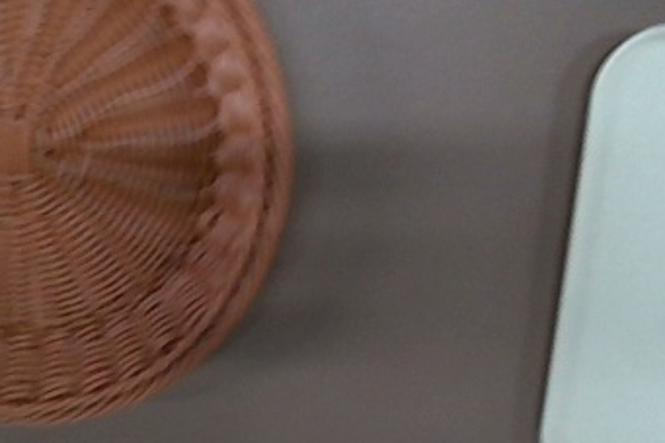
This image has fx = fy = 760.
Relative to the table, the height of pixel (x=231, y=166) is one inch.
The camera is sixteen inches above the table.
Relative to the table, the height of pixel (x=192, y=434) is zero inches.
